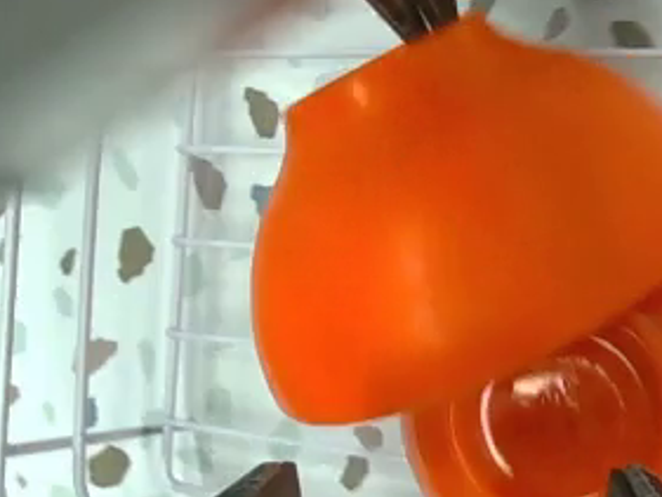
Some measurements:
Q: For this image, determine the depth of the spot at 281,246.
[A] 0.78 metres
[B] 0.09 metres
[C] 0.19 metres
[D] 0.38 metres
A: [C] 0.19 metres
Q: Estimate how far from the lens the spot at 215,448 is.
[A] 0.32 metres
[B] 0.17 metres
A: [A] 0.32 metres
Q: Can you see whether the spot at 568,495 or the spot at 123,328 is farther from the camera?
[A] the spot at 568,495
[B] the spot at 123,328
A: [B] the spot at 123,328
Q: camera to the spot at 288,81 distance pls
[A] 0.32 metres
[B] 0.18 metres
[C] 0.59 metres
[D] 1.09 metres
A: [A] 0.32 metres
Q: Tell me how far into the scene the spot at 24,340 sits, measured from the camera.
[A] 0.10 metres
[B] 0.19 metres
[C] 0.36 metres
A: [C] 0.36 metres
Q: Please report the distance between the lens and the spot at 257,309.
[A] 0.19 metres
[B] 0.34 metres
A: [A] 0.19 metres
